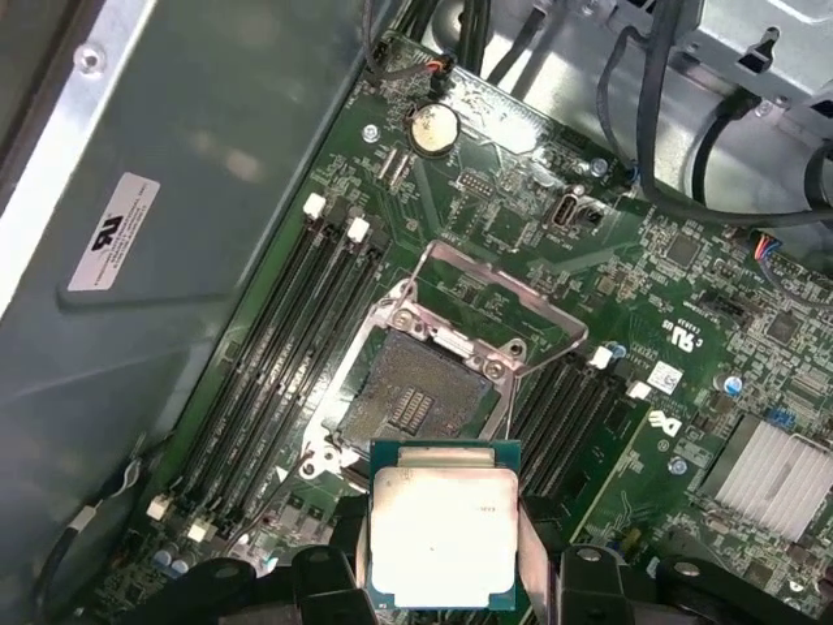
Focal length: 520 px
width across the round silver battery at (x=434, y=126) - 2.3 cm
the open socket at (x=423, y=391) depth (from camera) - 23.1 cm
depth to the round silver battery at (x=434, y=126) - 22.0 cm
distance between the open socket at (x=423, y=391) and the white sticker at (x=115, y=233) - 14.4 cm
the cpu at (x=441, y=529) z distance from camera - 14.5 cm
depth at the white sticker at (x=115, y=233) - 12.0 cm
